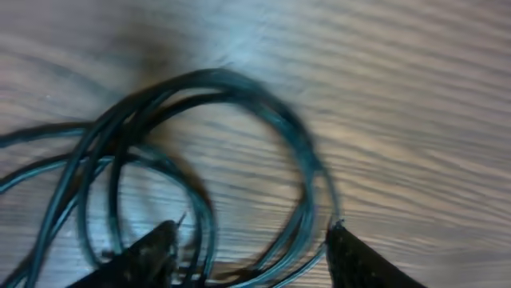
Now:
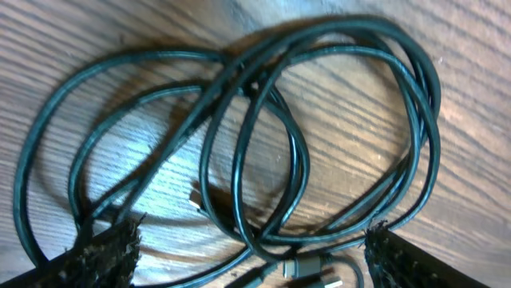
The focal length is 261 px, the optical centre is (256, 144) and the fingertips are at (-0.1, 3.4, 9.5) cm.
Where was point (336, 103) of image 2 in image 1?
[220, 147]
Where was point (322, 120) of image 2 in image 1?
[213, 165]
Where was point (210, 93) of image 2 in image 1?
[71, 166]
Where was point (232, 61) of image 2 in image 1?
[89, 132]
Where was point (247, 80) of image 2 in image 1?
[107, 146]
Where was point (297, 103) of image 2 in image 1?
[182, 156]
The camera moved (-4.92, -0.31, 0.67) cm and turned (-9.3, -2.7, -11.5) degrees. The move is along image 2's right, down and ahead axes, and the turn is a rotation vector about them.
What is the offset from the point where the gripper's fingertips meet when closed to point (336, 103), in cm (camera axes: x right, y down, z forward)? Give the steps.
In image 1: (220, 147)
Lens distortion: small
Corrected for the turn = (220, 147) rotated by (9.3, 2.7, 11.5) degrees = (236, 99)
Parallax in x = 236 - 336 = -100 px
Pixels from centre = 236 - 256 = -20 px
Depth = (focal length * move right - pixels from centre * move ahead) / parallax = (261 * (-4.92) - (-20) * 0.67) / (-100) = (-1284.12 - (-13.4)) / (-100) = -1270.72 / (-100) = 12.7 cm
Right of the camera = (x - centre x) * depth / focal length = (336 - 256) * 12.7 / 261 = 3.9 cm
Down from the camera = (y - centre y) * depth / focal length = (103 - 144) * 12.7 / 261 = -2.0 cm
Offset = (right, down, depth) - fingertips = (3.9, -2.0, 12.7) - (-0.1, 3.4, 9.5) = (4.0, -5.4, 3.2) cm
Is that point where the fingertips would close? no
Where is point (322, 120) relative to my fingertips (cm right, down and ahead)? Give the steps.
In image 1: (213, 165)
Lens distortion: small
Corrected for the turn = (213, 165) rotated by (9.3, 2.7, 11.5) degrees = (226, 115)
Parallax in x = 226 - 322 = -96 px
Pixels from centre = 226 - 256 = -30 px
Depth = (focal length * move right - pixels from centre * move ahead) / parallax = (261 * (-4.92) - (-30) * 0.67) / (-96) = (-1284.12 - (-20.1)) / (-96) = -1264.02 / (-96) = 13.2 cm
Right of the camera = (x - centre x) * depth / focal length = (322 - 256) * 13.2 / 261 = 3.3 cm
Down from the camera = (y - centre y) * depth / focal length = (120 - 144) * 13.2 / 261 = -1.2 cm
Offset = (right, down, depth) - fingertips = (3.3, -1.2, 13.2) - (-0.1, 3.4, 9.5) = (3.4, -4.6, 3.7) cm
Is that point where the fingertips would close? no
